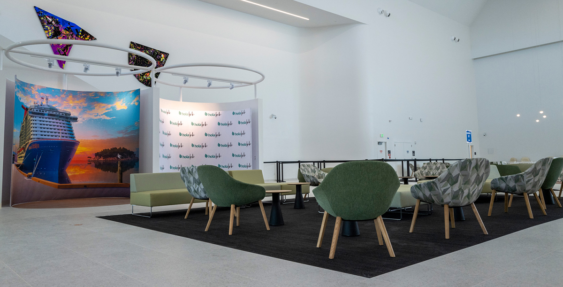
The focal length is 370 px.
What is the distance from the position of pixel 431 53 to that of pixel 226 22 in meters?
9.59

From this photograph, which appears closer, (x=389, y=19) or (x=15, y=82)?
(x=15, y=82)

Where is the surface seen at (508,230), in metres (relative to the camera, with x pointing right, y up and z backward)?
(2.19, -0.84, -3.61)

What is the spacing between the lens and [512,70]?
17.2m

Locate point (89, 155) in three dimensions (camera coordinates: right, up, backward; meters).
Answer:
(-4.18, -0.26, -8.15)

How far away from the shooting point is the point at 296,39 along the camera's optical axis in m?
15.3

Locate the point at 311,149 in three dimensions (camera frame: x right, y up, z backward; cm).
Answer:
(122, -23, -1512)

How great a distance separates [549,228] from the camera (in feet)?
11.9

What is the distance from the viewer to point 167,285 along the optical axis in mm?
2121

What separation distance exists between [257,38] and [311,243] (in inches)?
477

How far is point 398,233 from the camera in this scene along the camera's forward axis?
140 inches

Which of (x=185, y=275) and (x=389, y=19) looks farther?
(x=389, y=19)

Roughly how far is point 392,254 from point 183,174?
117 inches

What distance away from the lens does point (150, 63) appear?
1188 centimetres

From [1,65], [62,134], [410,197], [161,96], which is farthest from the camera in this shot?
[161,96]

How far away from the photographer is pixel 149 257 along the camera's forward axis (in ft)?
9.16

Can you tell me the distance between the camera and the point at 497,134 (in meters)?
17.9

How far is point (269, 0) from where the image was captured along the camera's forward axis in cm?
1298

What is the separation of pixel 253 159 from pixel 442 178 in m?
6.57

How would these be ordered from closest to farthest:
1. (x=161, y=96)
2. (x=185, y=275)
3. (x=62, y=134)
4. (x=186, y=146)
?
(x=185, y=275)
(x=62, y=134)
(x=186, y=146)
(x=161, y=96)

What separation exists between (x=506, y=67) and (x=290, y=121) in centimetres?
1082

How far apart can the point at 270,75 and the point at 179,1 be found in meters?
4.12

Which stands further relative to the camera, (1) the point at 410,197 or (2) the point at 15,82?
(2) the point at 15,82
